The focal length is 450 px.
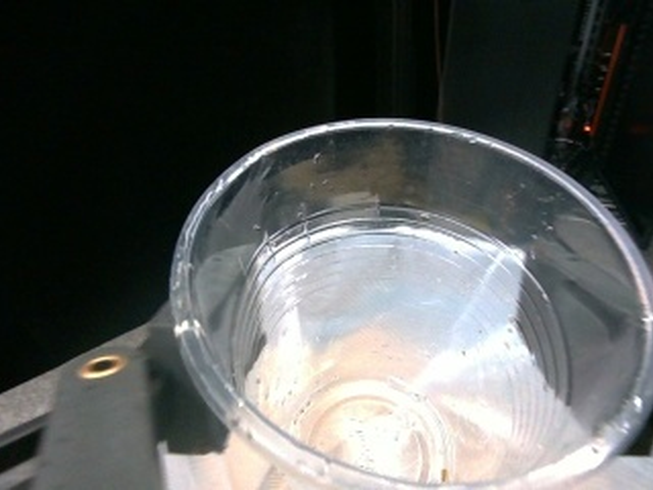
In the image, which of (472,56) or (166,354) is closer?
(166,354)

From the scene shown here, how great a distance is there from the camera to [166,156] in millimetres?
1120

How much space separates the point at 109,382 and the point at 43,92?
1033mm

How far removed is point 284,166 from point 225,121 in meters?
1.133

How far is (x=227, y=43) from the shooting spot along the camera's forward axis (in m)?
1.091

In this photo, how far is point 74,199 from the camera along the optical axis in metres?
1.026

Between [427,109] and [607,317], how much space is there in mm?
1427

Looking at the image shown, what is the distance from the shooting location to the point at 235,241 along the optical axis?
110 millimetres

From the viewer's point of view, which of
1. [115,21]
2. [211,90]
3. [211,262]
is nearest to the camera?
[211,262]

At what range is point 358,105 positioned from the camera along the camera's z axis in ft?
4.633

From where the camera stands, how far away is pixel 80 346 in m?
1.216

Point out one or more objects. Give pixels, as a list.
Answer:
- clear plastic cup (419, 307)

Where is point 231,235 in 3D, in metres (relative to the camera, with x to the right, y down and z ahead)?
(-0.023, -0.002, 0.108)

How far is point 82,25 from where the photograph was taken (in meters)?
0.886

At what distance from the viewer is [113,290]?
119.5cm

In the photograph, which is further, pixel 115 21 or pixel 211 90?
pixel 211 90

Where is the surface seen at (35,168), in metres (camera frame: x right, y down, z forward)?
(-0.601, -0.159, 0.946)

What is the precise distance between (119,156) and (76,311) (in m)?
0.420
